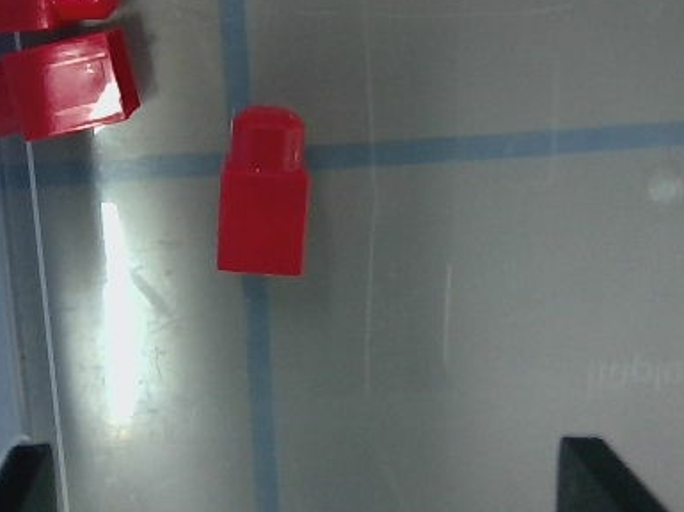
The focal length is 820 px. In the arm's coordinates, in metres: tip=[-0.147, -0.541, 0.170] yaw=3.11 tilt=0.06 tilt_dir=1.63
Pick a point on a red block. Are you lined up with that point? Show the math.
Red block: at (265, 187)
Going straight down, the gripper lands at: (273, 262)
Offset right in the picture: about -0.003 m
Offset up in the picture: about 0.027 m
Picture right, in the arm's axes = (cos(yaw), sin(yaw)) = (cos(3.11), sin(3.11)) = (-1.000, 0.032)
Picture up, in the arm's axes = (-sin(yaw), cos(yaw)) = (-0.032, -1.000)
Move = offset right * picture right + offset up * picture up = -0.003 * (-1.000, 0.032) + 0.027 * (-0.032, -1.000) = (0.002, -0.027) m
Target = tip + move = (-0.147, -0.541) + (0.002, -0.027) = (-0.145, -0.568) m
Distance to move = sqrt(0.002^2 + (-0.027)^2) = 0.027 m
Lined up (within 0.02 m)? 0.027 >= 0.02, so no
